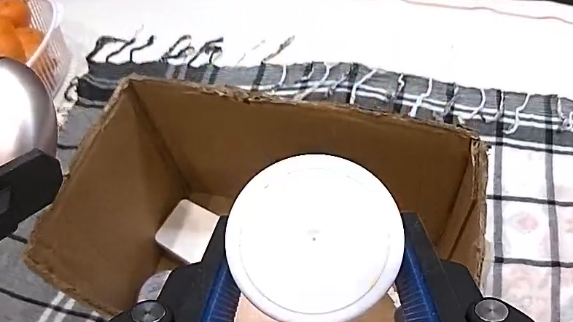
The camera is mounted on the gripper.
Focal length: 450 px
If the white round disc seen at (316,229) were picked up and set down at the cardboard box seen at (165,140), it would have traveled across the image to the left.
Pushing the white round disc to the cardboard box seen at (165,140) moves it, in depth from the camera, farther
